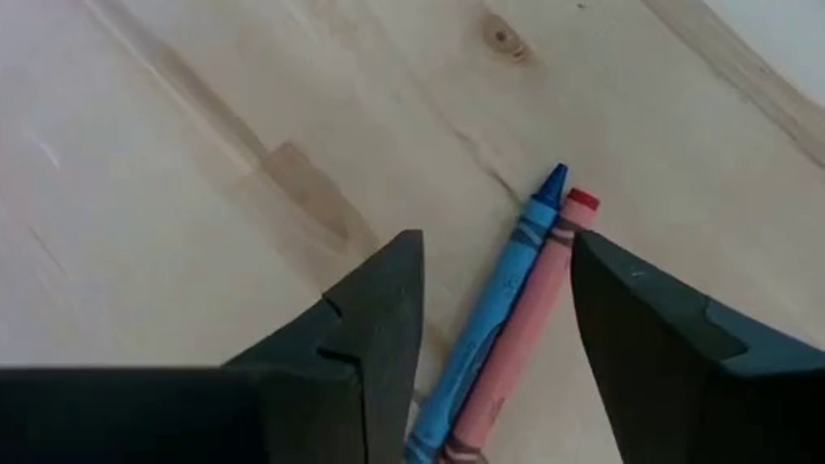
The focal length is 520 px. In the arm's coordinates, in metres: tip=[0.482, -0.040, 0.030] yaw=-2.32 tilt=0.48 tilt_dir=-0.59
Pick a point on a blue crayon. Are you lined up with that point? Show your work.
Blue crayon: at (511, 289)
Spot straight below the gripper: (508, 255)
Error right in the picture: about 0.001 m
Error up in the picture: about -0.009 m
Picture right, in the arm's axes = (cos(yaw), sin(yaw)) = (cos(-2.32), sin(-2.32)) = (-0.681, -0.732)
Picture up, in the arm's axes = (-sin(yaw), cos(yaw)) = (0.732, -0.681)
Move = error right * picture right + error up * picture up = 0.001 * (-0.681, -0.732) + (-0.009) * (0.732, -0.681) = (-0.007, 0.005) m
New position = tip + move = (0.482, -0.040) + (-0.007, 0.005) = (0.475, -0.035) m
Length of the move = sqrt((-0.007)^2 + 0.005^2) = 0.009 m
Lined up (within 0.02 m)? 0.009 < 0.02, so yes
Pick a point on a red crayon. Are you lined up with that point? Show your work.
Red crayon: at (540, 307)
Spot straight below the gripper: (508, 255)
Error right in the picture: about 0.008 m
Error up in the picture: about -0.013 m
Picture right, in the arm's axes = (cos(yaw), sin(yaw)) = (cos(-2.32), sin(-2.32)) = (-0.681, -0.732)
Picture up, in the arm's axes = (-sin(yaw), cos(yaw)) = (0.732, -0.681)
Move = error right * picture right + error up * picture up = 0.008 * (-0.681, -0.732) + (-0.013) * (0.732, -0.681) = (-0.015, 0.003) m
New position = tip + move = (0.482, -0.040) + (-0.015, 0.003) = (0.467, -0.037) m
Length of the move = sqrt((-0.015)^2 + 0.003^2) = 0.015 m
Lined up (within 0.02 m)? 0.015 < 0.02, so yes
